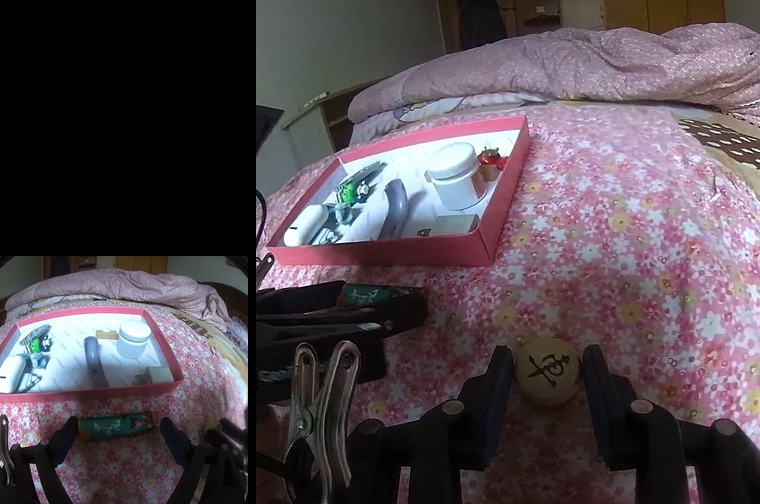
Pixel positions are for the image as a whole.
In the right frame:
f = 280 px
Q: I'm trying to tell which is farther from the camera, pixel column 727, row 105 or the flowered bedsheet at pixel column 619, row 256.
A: pixel column 727, row 105
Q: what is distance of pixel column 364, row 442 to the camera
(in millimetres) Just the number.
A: 59
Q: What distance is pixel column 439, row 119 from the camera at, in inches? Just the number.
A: 22.4
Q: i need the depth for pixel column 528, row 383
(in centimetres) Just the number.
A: 10.8
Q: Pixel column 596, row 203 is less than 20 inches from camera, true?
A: Yes.
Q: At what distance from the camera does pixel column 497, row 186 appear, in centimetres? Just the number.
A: 19.4
